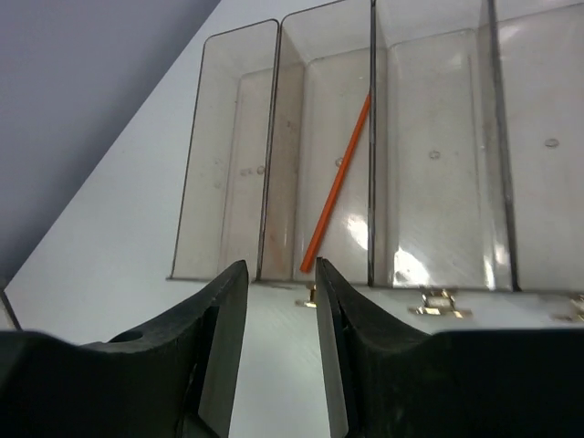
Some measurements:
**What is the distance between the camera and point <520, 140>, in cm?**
25.8 centimeters

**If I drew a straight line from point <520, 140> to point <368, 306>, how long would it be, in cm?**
23.1 centimeters

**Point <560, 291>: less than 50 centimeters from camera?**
yep

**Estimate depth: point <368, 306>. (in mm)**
95 millimeters

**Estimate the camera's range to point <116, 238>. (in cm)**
39.1 centimeters

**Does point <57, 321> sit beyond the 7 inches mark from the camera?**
yep

